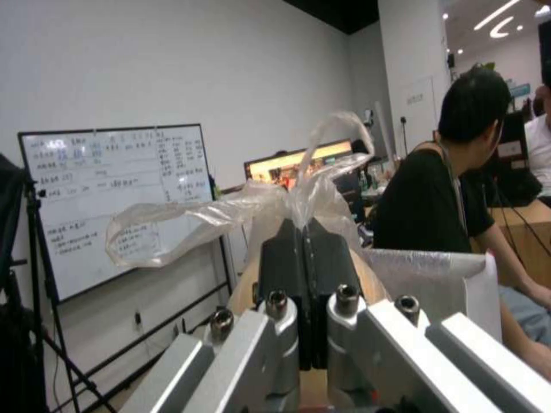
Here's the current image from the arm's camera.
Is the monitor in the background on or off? Switched on.
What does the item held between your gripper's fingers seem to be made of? It seems to be made of thin, clear plastic.
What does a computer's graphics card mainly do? It mainly processes and renders the images shown on the screen.
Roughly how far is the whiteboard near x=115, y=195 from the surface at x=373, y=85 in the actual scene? 4.94 m or so.
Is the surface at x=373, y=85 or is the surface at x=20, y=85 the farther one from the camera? It would be the surface at x=373, y=85.
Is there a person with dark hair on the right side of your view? Yes, there is.
